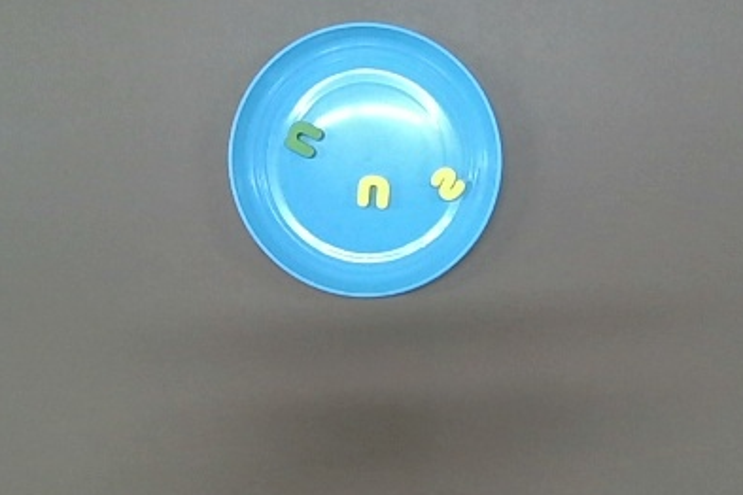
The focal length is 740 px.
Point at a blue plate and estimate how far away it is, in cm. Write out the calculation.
Pixel: (292, 231)
Opposite edges: (227, 160), (503, 160)
Size in the image = 503 - 227 = 276 px
Real size ≈ 20.1 cm
Depth = focal length × real size / size in the image = 740 × 20.1 / 276 = 53.9 cm
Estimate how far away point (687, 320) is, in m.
0.563
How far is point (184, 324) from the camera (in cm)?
57.0
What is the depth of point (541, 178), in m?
0.553
